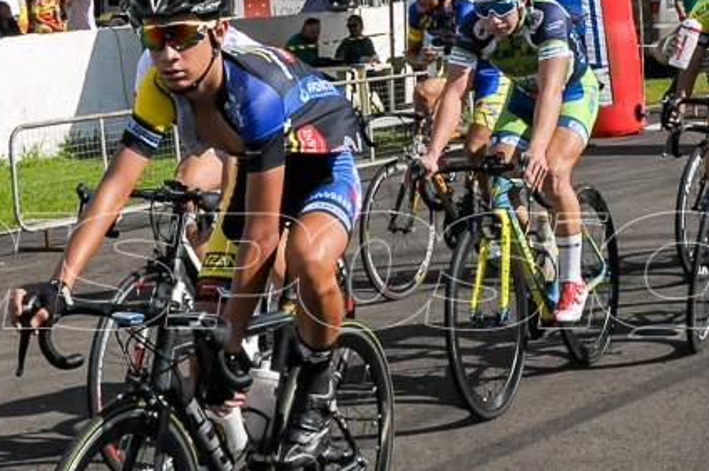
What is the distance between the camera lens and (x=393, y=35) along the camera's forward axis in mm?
20786

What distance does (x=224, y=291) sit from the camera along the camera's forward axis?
524 centimetres

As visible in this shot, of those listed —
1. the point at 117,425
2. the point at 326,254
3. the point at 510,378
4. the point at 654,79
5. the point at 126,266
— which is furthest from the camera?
the point at 654,79

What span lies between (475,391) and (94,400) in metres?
1.70

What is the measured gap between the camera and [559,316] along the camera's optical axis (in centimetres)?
760

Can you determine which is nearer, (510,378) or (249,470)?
(249,470)

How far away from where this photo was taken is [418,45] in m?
14.2

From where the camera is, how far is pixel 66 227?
12.9 meters

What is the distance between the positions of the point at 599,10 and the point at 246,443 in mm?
13000

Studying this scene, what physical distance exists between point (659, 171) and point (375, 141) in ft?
13.3

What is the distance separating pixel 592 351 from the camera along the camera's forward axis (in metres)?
8.07

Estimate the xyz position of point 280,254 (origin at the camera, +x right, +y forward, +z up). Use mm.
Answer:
(-254, 5349, -65)

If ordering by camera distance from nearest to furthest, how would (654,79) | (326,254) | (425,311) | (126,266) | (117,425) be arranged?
1. (117,425)
2. (326,254)
3. (425,311)
4. (126,266)
5. (654,79)

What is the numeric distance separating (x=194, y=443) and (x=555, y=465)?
7.63 feet

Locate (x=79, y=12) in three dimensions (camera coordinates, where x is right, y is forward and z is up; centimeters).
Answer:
(-401, 2269, 325)

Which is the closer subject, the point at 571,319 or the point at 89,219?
the point at 89,219

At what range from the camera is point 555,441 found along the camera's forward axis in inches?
265

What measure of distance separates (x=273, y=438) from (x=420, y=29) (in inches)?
393

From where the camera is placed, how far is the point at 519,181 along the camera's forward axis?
25.0 ft

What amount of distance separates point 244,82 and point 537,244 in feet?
10.2

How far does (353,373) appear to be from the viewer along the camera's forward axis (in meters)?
5.24

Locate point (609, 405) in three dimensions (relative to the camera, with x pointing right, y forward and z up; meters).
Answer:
(1.17, 7.30, -0.78)
